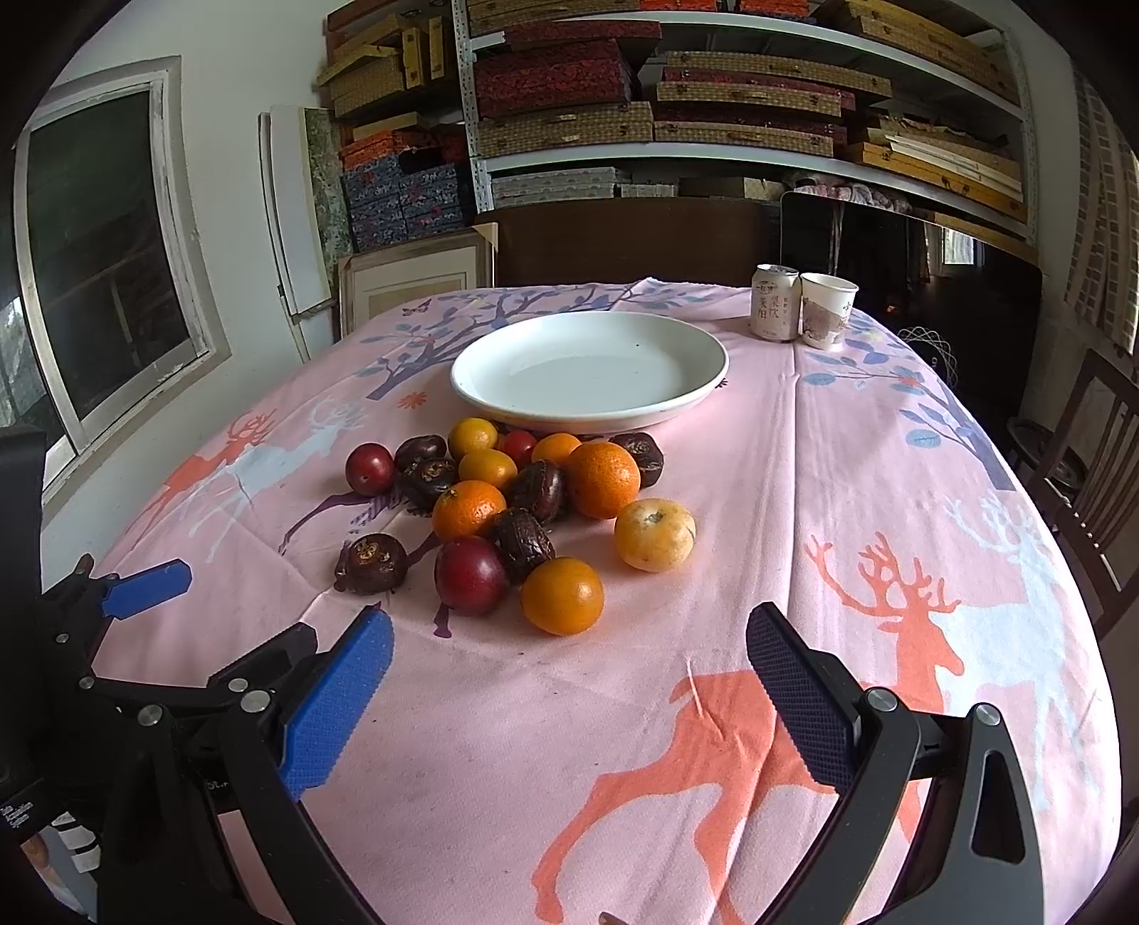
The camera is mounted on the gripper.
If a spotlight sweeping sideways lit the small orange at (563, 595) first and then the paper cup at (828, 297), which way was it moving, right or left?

right

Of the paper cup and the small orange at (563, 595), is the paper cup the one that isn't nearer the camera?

yes

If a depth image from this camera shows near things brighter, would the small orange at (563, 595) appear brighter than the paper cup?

yes

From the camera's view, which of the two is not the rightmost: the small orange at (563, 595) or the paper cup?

the small orange

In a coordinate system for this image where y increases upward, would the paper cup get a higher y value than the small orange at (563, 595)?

yes

